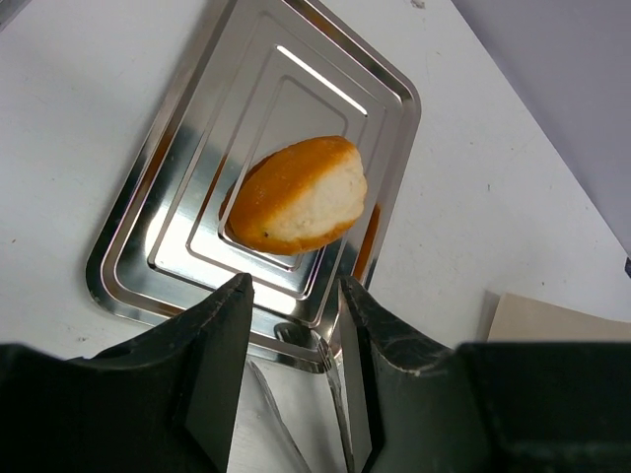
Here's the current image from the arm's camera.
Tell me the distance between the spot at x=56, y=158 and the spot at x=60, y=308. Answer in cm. That's roughly 11.1cm.
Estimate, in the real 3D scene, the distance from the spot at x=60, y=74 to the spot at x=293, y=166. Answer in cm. The distance is about 18.7cm.
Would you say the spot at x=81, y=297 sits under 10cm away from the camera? Nope
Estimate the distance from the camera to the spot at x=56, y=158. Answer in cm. 28.2cm, roughly.
